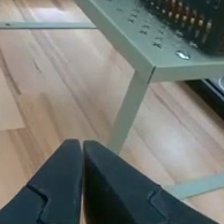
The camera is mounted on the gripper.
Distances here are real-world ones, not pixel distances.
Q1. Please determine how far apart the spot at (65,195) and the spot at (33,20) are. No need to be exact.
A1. 51 cm

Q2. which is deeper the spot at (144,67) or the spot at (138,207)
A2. the spot at (144,67)

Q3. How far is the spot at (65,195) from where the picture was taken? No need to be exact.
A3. 7 cm

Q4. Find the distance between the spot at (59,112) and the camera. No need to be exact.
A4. 40 cm

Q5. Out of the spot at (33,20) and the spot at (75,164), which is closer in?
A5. the spot at (75,164)

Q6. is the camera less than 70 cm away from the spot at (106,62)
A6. yep

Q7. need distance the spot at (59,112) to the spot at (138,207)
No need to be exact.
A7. 34 cm

